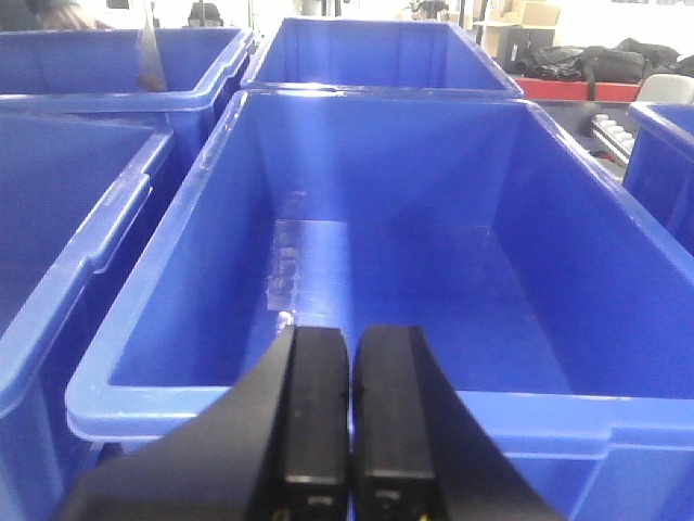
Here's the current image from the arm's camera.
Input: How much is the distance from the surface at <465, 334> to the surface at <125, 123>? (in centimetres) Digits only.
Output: 37.9
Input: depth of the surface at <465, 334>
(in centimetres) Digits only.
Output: 51.0
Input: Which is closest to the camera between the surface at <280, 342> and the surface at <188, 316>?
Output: surface at <280, 342>
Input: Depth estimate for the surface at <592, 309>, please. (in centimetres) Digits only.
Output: 43.3
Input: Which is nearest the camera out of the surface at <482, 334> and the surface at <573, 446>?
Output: surface at <573, 446>
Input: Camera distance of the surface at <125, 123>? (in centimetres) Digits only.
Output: 50.9
